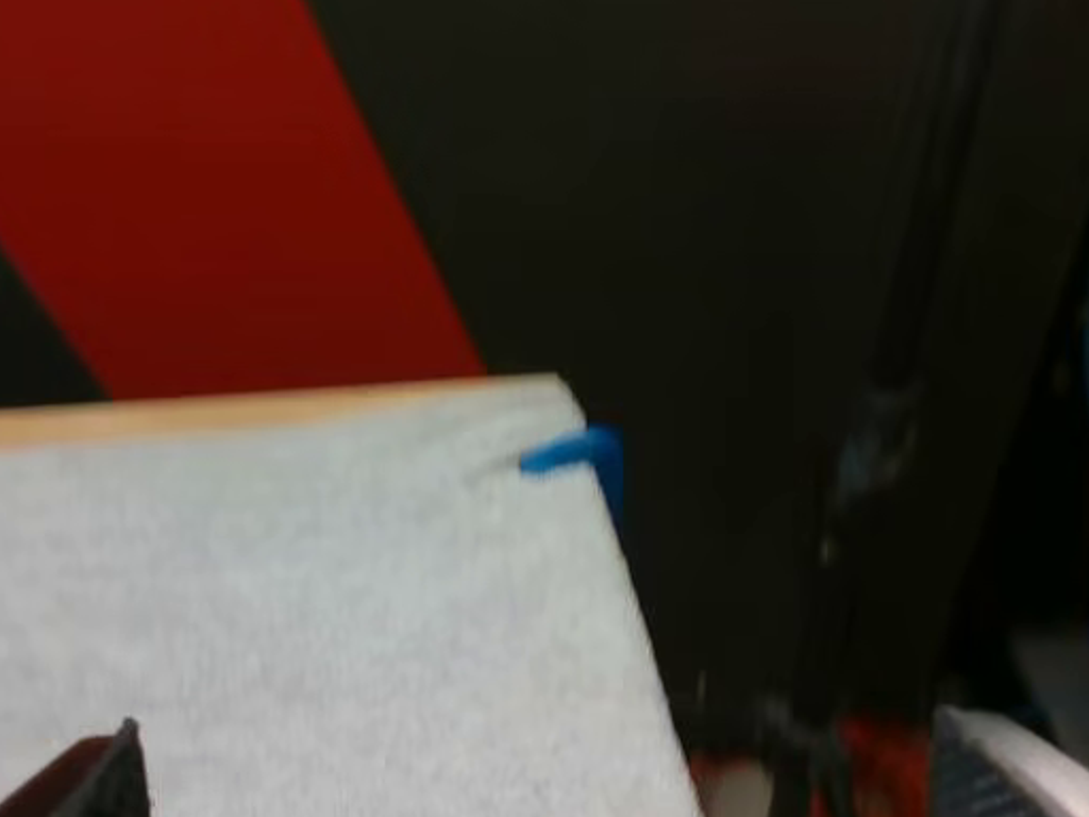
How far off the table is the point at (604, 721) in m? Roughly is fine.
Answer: Approximately 0.00m
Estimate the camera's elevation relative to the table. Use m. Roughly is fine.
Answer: Approximately 0.43m
